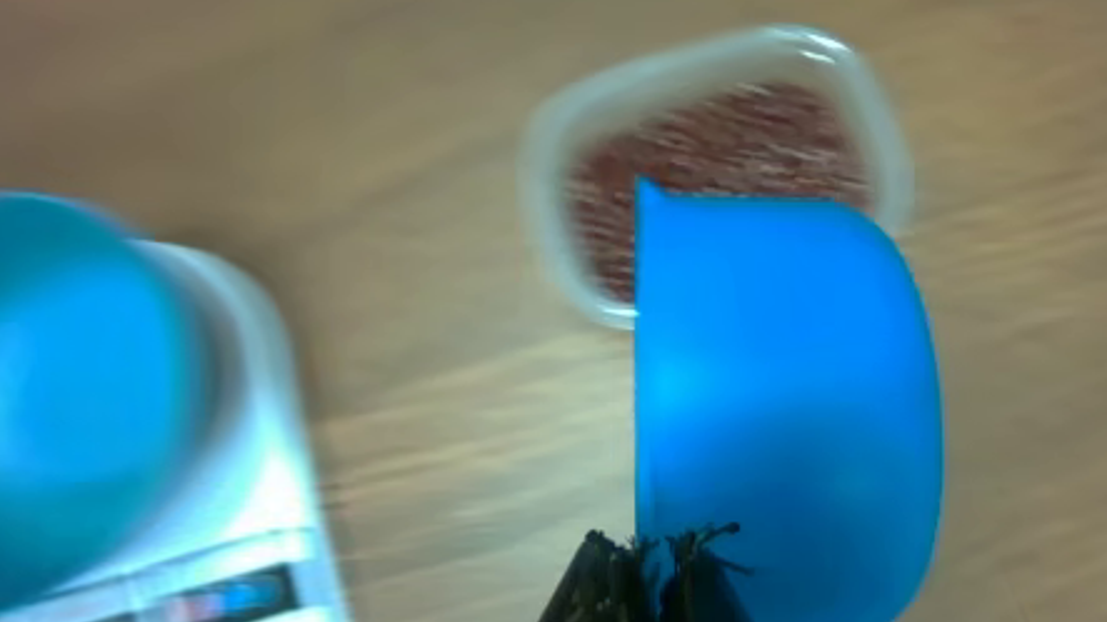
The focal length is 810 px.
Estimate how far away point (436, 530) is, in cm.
39.6
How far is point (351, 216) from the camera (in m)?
0.428
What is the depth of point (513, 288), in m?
0.419
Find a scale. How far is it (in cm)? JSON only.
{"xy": [211, 608], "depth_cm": 37.4}
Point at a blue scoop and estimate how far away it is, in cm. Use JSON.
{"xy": [788, 380], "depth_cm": 10.7}
